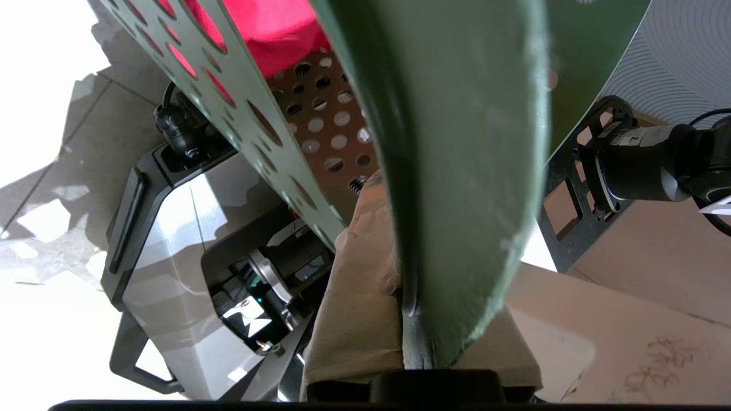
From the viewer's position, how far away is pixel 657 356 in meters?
0.312

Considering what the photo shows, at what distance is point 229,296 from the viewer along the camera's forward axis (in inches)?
19.12

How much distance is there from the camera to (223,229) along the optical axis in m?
0.433

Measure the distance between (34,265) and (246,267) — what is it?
32.8 centimetres

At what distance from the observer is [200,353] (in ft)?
1.605

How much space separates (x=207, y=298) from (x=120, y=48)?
0.344 m

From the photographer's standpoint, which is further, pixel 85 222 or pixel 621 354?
pixel 85 222

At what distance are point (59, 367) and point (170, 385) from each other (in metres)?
0.258

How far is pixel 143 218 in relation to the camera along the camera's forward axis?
1.227 feet

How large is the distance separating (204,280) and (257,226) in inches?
3.53

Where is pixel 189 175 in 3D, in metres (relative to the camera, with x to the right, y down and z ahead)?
(-0.175, -0.033, 0.371)

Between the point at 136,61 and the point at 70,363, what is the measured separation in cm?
52.0

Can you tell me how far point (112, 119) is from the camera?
1.676ft

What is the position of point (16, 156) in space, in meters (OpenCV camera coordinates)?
(-0.436, -0.065, 0.464)

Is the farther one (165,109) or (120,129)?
(120,129)

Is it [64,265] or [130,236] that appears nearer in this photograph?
[130,236]

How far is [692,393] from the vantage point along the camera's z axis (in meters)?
0.288

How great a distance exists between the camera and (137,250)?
0.389m

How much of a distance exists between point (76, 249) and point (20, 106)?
219 millimetres

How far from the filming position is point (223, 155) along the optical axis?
0.385 metres

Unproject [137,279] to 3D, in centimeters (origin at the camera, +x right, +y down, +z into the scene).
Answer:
(-25.1, 7.9, 40.7)
